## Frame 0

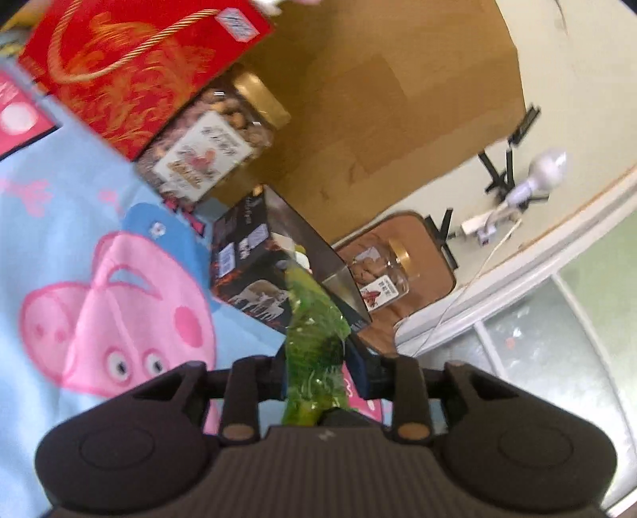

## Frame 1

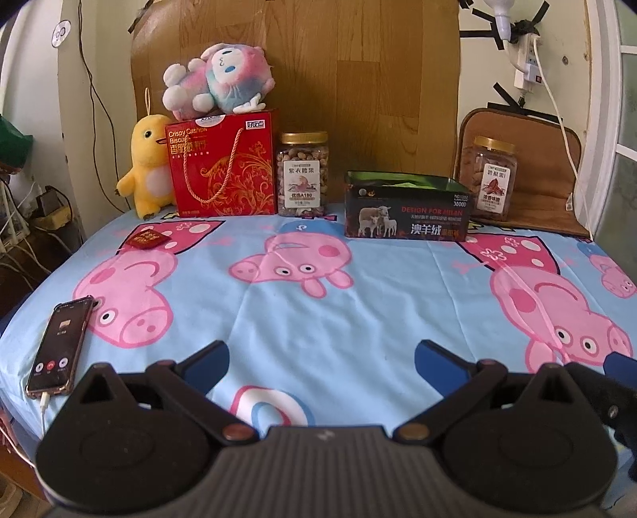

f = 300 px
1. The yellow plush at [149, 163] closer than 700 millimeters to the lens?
Yep
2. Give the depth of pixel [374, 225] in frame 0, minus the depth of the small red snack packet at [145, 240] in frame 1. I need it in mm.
117 millimeters
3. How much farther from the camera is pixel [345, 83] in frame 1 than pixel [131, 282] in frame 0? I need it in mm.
329 millimeters
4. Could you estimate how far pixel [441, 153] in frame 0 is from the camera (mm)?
460 millimeters
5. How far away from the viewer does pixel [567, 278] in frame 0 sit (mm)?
629 millimeters
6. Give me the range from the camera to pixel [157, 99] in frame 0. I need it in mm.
203 millimeters
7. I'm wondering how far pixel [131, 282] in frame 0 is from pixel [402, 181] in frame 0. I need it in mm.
449 millimeters
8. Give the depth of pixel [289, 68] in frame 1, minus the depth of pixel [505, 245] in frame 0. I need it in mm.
-206 millimeters
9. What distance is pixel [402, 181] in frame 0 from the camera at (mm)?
493 millimeters
